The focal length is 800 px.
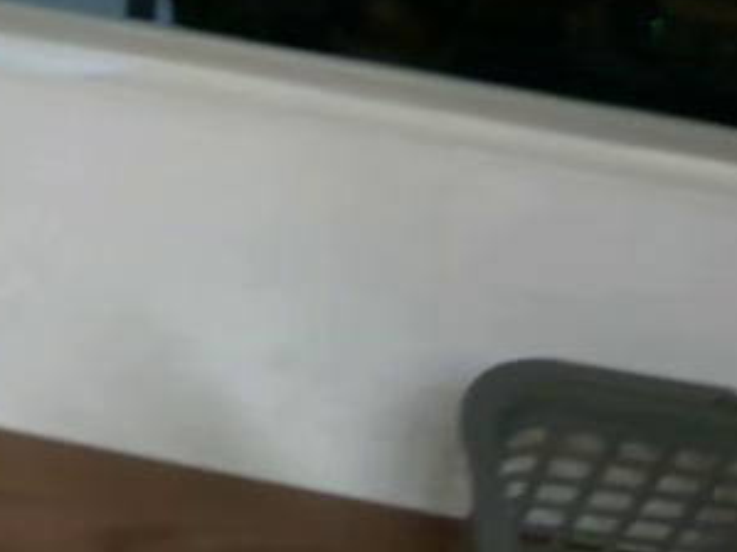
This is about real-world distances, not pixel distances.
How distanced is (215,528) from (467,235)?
1.073 feet

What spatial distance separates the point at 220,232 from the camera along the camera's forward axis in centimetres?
57.4

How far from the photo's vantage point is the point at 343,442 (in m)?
0.69

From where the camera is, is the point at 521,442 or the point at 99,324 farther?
the point at 99,324

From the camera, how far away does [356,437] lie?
687 millimetres

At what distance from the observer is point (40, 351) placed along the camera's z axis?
64.3cm

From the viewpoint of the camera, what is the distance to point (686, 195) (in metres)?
0.56

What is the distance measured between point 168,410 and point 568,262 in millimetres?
345

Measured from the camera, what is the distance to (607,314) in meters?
0.61

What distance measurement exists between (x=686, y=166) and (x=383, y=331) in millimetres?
231

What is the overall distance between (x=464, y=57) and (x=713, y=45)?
157mm

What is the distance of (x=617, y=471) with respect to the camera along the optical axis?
1.688 ft

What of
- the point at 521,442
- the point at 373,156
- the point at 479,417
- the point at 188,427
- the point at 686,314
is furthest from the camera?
the point at 188,427

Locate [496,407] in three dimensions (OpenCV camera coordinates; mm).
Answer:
(68, 73, 450)

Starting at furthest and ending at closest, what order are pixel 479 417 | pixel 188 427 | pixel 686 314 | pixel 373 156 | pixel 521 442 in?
pixel 188 427 > pixel 686 314 > pixel 373 156 > pixel 521 442 > pixel 479 417

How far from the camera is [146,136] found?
53.5 centimetres

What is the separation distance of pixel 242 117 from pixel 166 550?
0.36 metres

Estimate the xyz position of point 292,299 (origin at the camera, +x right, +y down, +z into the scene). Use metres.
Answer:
(-0.059, 0.018, 0.607)

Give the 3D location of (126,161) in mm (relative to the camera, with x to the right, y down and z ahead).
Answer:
(-168, -80, 544)

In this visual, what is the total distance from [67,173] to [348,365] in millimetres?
261

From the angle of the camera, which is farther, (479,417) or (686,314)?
(686,314)

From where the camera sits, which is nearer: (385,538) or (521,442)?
(521,442)

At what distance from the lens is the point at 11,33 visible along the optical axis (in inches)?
20.01
